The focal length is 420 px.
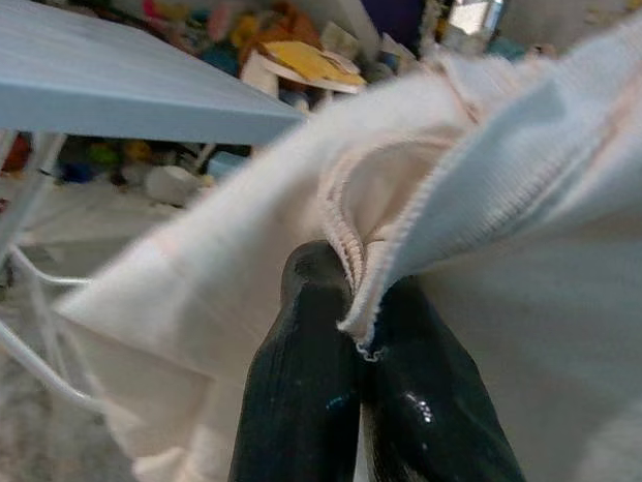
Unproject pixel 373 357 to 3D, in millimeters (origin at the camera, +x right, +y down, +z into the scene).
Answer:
(8, 17, 62)

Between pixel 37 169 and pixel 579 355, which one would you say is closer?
pixel 579 355

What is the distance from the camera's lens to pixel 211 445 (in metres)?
0.125

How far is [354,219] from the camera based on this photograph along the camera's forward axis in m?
0.083

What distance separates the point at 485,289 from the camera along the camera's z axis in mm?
84

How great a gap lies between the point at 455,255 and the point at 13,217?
71.1 cm

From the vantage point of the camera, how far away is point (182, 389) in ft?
0.397

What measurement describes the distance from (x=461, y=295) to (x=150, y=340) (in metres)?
0.078

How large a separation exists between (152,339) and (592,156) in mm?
104

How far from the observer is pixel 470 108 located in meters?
0.084

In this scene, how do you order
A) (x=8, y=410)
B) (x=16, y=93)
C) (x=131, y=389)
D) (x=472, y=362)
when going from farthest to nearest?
(x=8, y=410) → (x=16, y=93) → (x=131, y=389) → (x=472, y=362)

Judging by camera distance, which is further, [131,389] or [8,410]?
[8,410]

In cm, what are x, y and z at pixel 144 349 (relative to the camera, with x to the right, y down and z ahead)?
(-4.7, 2.9, 11.2)

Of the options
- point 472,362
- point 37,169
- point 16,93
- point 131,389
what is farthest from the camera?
point 37,169

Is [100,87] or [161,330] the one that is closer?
[161,330]

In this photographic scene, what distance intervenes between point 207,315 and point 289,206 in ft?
0.113

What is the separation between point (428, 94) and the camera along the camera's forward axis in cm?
9.2

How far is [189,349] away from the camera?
108 millimetres

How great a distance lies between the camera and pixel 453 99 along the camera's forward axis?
8.8cm

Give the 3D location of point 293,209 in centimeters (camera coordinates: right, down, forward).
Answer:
(-0.6, -0.7, 9.6)

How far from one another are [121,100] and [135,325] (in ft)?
1.349

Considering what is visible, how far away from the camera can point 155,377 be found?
120 mm

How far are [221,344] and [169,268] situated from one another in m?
0.024
